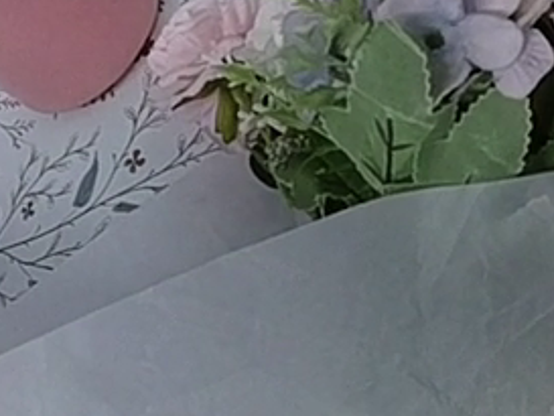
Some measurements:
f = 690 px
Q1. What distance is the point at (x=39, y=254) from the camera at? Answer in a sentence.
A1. Seen from the camera, the point at (x=39, y=254) lies at a depth of 0.402 metres.

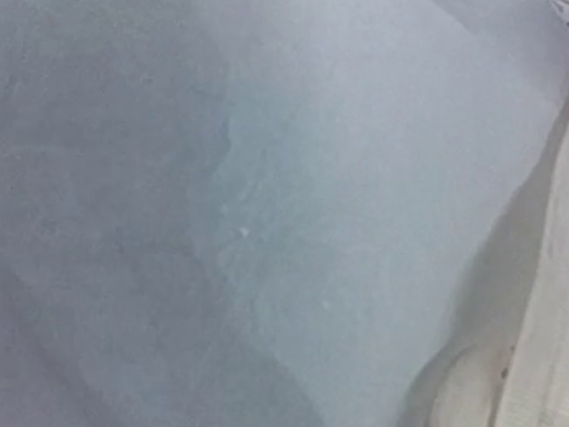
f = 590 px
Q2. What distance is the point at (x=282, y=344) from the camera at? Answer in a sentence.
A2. Seen from the camera, the point at (x=282, y=344) lies at a depth of 0.083 metres.

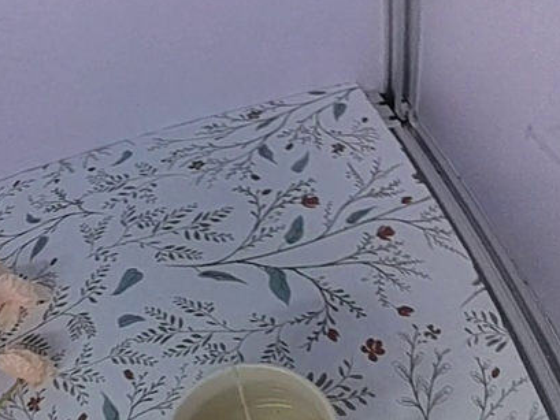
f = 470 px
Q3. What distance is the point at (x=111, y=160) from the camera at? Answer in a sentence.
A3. Seen from the camera, the point at (x=111, y=160) lies at a depth of 0.490 metres.

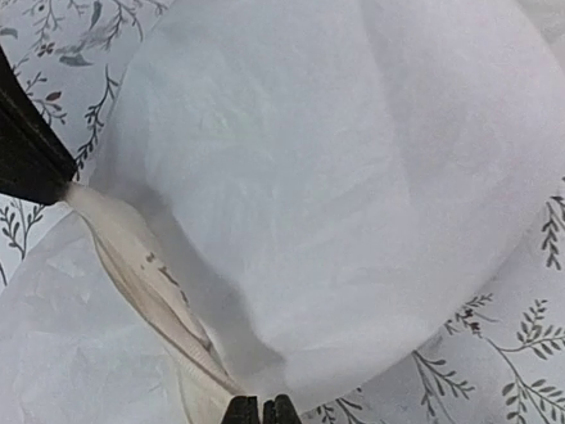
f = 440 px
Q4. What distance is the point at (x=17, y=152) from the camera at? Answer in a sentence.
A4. Seen from the camera, the point at (x=17, y=152) lies at a depth of 0.112 metres.

